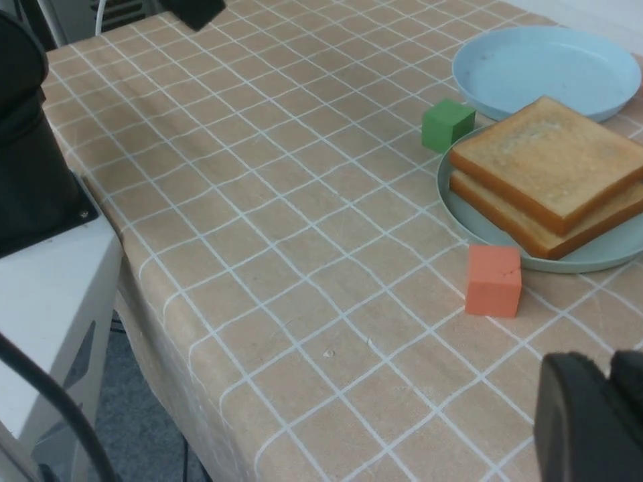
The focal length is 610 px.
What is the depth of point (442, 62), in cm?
68.4
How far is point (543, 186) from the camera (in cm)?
45.4
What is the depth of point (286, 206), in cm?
52.2
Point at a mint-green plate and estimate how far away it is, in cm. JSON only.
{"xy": [636, 236], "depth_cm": 46.8}
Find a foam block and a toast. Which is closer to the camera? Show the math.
Foam block: at (493, 290), depth ≈ 40.7 cm
Toast: at (546, 158), depth ≈ 47.6 cm
Compare the depths: 40.7 < 47.6
Answer: foam block
